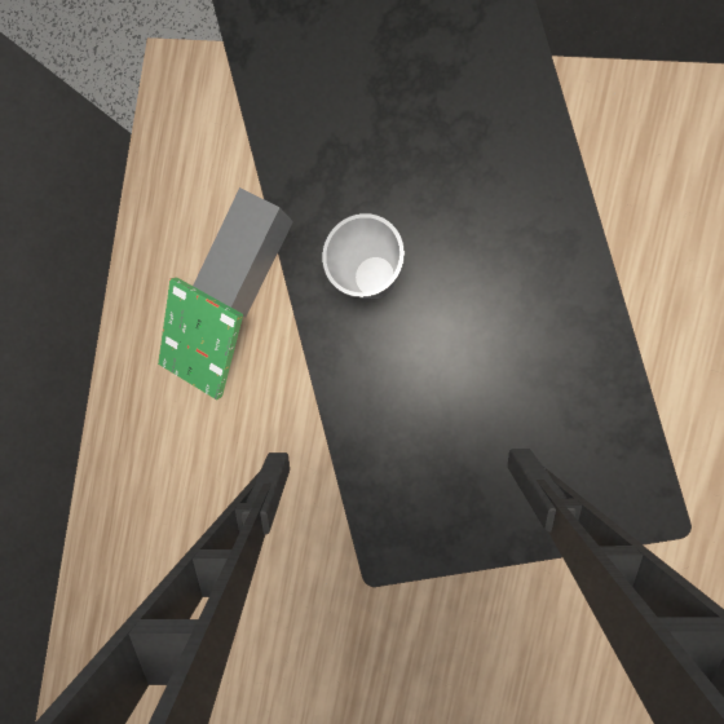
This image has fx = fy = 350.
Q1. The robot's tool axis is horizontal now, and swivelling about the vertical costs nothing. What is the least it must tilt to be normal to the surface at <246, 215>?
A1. 90 degrees

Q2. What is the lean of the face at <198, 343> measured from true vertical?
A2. 69 degrees

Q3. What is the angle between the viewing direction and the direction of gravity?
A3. 10 degrees

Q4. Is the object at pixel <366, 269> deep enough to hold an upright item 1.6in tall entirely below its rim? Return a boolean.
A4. true

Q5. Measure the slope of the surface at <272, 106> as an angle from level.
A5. 0 degrees

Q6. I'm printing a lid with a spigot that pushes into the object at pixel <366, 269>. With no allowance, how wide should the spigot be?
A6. 2.2in

